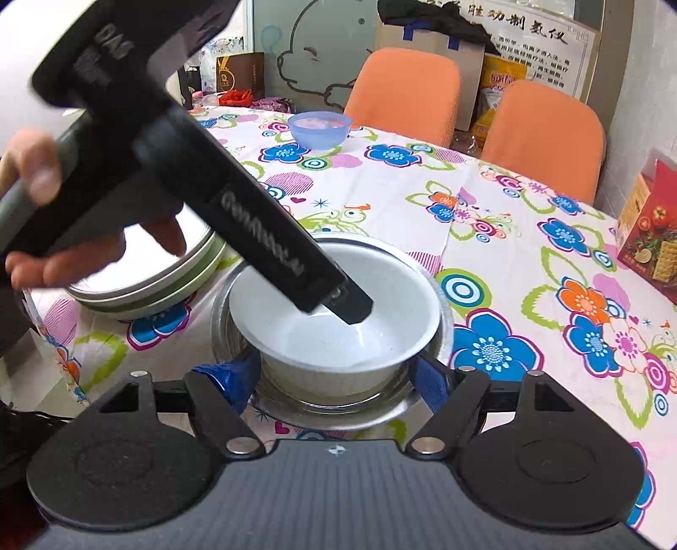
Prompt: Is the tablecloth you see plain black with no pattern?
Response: No, it's white with colorful flowers.

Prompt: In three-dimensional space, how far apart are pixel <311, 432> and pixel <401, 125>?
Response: ~931 mm

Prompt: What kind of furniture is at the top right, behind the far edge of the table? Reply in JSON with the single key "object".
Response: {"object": "chair"}

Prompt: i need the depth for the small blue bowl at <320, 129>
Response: ~415 mm

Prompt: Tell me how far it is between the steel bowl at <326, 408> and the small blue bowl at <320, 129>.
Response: ~391 mm

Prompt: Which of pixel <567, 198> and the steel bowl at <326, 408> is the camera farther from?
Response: pixel <567, 198>

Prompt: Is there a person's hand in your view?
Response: Yes, at the left.

